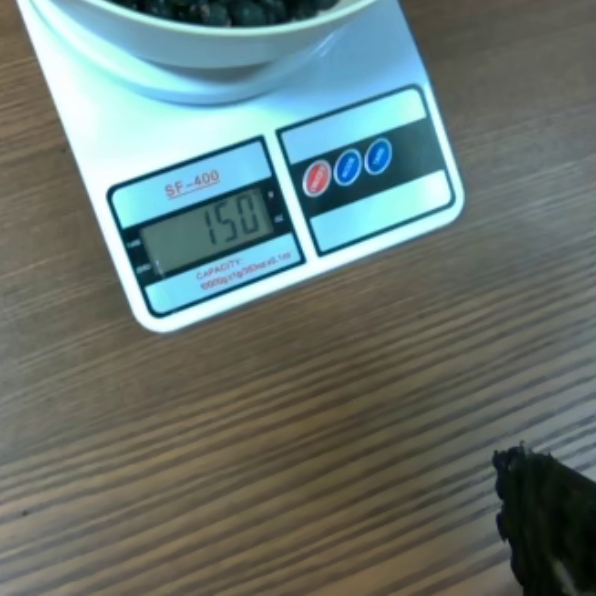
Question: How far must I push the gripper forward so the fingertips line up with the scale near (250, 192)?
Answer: 0.160 m forward.

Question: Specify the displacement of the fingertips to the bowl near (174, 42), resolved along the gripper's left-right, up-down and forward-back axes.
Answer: 0.018 m left, 0.056 m up and 0.110 m forward to reach the bowl near (174, 42).

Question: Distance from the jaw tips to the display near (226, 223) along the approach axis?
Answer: The display near (226, 223): 0.153 m.

